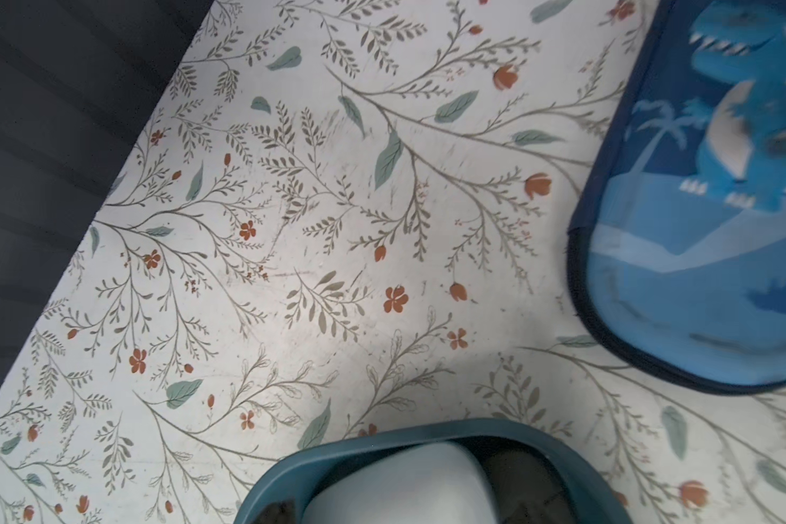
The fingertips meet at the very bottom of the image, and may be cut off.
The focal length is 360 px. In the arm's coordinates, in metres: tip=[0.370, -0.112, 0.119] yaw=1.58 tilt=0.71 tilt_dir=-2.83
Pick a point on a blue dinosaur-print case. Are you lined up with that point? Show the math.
Blue dinosaur-print case: at (737, 208)
Where the gripper would land, going straight down: (433, 471)
Error right in the image ~ 0.129 m
Error up in the image ~ 0.102 m
Image right, in the arm's axes = (cos(yaw), sin(yaw)) = (cos(1.58), sin(1.58)) = (-0.009, 1.000)
Image up, in the arm's axes = (-sin(yaw), cos(yaw)) = (-1.000, -0.009)
Move = error right * image right + error up * image up = 0.129 * (-0.009, 1.000) + 0.102 * (-1.000, -0.009) = (-0.103, 0.128) m
Target = tip + move = (0.370, -0.112) + (-0.103, 0.128) = (0.267, 0.016) m
Length of the move = sqrt((-0.103)**2 + 0.128**2) = 0.164 m
Lined up (within 0.02 m)? 0.164 >= 0.02, so no
